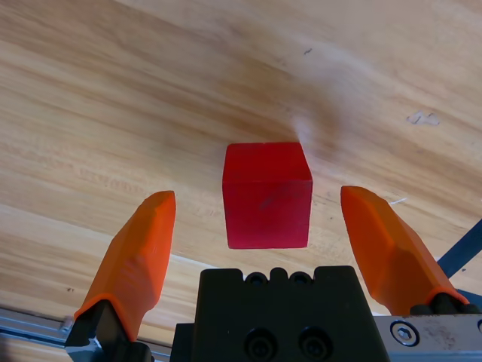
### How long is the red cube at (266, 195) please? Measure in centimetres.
5.5 cm

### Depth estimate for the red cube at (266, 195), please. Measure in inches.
5.2 in

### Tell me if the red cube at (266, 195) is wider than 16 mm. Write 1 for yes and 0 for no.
1

